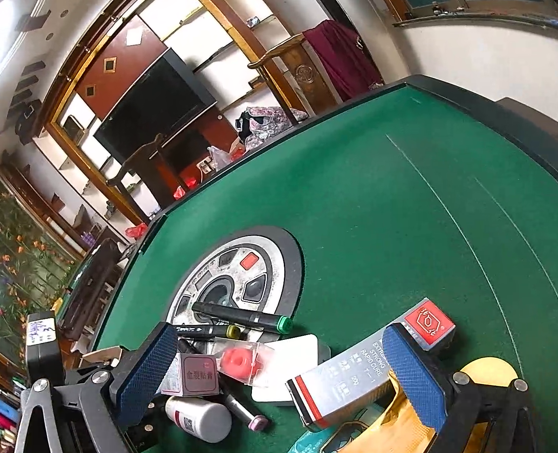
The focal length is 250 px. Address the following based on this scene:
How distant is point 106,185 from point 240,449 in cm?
310.1

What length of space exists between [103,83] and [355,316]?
108.91 inches

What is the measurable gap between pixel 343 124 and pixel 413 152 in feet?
0.66

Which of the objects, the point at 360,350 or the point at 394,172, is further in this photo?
the point at 394,172

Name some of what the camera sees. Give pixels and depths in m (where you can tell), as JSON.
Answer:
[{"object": "yellow packet", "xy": [368, 449]}, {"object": "teal packet", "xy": [323, 444], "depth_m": 0.095}]

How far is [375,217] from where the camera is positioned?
0.738 ft

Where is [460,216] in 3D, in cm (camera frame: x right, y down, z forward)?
(15.1, -1.3, 16.7)

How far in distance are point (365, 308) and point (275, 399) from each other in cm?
9.0

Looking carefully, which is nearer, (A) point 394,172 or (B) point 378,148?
(A) point 394,172

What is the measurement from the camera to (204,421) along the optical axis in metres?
0.13

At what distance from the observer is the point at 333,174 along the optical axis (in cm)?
32.2

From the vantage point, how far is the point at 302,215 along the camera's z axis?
0.29m

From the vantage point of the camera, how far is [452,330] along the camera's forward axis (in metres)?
0.10

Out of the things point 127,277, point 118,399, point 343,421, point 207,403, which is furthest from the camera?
point 127,277

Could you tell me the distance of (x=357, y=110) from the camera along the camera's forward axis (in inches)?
17.69

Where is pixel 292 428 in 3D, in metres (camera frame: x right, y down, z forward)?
(0.009, 0.133, 0.125)

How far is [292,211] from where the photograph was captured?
31.3 centimetres

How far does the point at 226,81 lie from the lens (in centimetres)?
184.8
